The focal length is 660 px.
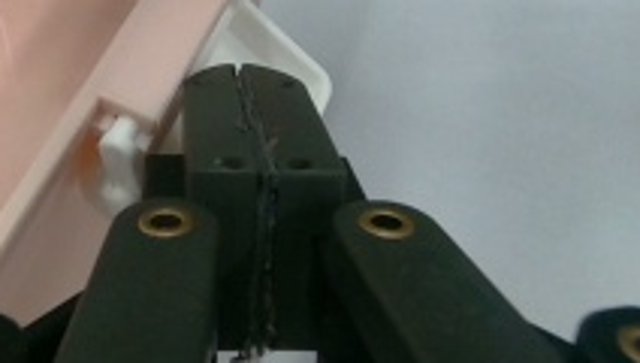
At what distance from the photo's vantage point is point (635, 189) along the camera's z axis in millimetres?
256

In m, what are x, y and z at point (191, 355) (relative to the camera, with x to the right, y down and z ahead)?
(-0.011, 0.015, 0.056)

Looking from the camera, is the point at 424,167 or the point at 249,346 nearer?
the point at 249,346

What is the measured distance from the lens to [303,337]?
87mm

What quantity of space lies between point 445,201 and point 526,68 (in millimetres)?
73

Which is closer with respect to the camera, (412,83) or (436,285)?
(436,285)

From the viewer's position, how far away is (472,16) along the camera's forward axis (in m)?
0.280

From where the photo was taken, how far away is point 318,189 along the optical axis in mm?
81

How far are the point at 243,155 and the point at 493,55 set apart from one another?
21.1 cm

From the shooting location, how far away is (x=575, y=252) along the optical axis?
239 millimetres

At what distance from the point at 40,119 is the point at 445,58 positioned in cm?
15.6

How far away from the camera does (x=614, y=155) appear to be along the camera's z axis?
0.858 ft

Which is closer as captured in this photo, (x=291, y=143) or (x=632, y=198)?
(x=291, y=143)

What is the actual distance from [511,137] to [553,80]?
36 millimetres

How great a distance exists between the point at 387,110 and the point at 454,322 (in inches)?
7.51

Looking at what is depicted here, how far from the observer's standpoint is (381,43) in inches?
10.43

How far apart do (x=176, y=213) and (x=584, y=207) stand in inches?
8.00

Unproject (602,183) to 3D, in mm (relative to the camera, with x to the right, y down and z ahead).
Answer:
(98, 0, 255)

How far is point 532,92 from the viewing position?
0.880ft

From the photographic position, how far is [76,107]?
2.92 inches

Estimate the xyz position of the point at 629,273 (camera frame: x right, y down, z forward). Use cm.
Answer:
(9.9, 3.0, 24.0)
